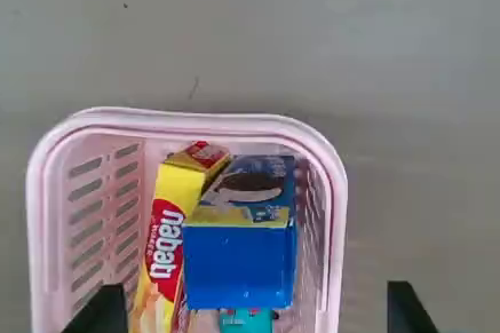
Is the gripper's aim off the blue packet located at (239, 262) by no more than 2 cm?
No.
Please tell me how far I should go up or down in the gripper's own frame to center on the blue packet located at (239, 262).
Down by 1.3 in.
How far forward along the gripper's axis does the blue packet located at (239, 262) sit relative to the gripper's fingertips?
3.6 in.
